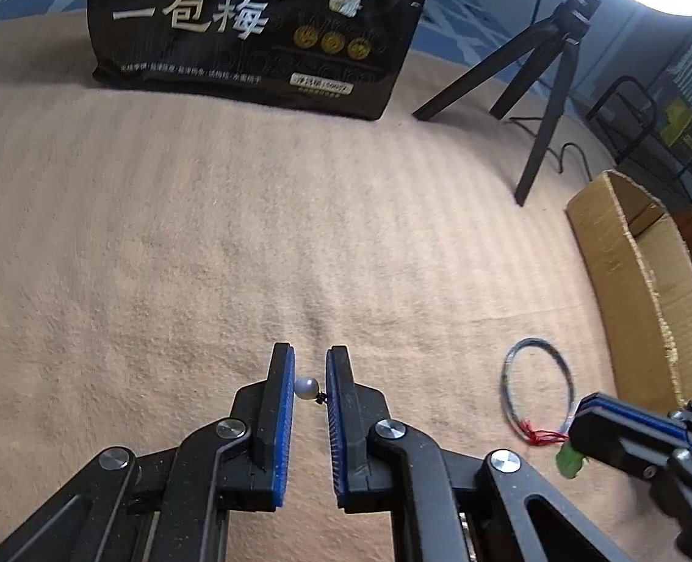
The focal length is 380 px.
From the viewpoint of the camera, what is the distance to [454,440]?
0.605ft

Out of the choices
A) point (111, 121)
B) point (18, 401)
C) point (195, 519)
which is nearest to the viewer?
point (195, 519)

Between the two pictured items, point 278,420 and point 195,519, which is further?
point 278,420

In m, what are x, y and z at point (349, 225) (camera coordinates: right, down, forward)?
(0.002, -0.033, 0.226)

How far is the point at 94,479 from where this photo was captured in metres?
0.06

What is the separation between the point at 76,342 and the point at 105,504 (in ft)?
0.40

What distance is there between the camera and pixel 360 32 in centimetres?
22.5

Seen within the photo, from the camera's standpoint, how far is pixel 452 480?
2.79 inches

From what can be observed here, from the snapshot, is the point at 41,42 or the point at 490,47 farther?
the point at 490,47

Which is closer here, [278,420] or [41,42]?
[278,420]

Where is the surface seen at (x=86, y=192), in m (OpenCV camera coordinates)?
(-0.147, -0.049, 0.173)

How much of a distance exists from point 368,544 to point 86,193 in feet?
0.78

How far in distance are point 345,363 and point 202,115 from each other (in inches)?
8.14

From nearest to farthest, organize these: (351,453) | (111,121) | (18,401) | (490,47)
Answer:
(351,453), (18,401), (111,121), (490,47)

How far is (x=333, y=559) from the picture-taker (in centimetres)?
13.6

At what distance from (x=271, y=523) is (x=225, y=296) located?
11.1 cm

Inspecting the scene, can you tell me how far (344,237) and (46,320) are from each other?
0.17m

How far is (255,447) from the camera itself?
0.08 metres

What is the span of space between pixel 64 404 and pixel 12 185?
0.457 feet

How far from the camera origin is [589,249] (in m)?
0.30

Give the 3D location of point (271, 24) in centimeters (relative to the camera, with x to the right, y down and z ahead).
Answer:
(-4.7, -17.7, 21.2)

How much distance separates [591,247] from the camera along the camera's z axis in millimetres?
294

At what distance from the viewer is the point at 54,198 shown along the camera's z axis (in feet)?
0.54
